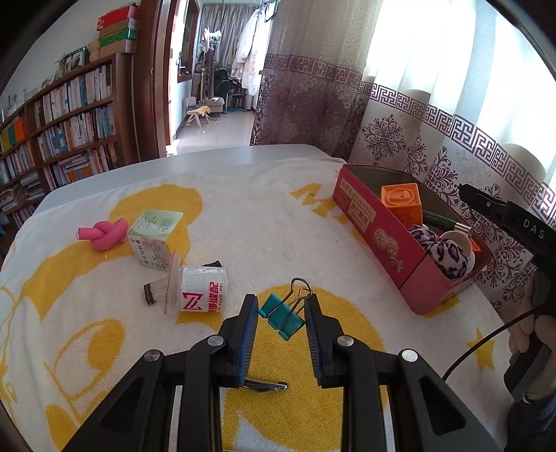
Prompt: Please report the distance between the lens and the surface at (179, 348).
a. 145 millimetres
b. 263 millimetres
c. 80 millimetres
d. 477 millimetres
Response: a. 145 millimetres

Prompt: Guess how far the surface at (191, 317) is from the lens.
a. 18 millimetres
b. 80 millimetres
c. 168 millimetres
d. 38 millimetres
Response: c. 168 millimetres

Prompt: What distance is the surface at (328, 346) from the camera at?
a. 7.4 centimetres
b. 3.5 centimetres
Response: a. 7.4 centimetres

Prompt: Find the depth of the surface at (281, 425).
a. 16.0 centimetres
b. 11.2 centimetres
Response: b. 11.2 centimetres

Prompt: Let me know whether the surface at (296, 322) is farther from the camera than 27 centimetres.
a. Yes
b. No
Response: b. No

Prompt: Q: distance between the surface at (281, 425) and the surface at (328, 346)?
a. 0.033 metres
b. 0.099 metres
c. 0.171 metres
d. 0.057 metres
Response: b. 0.099 metres

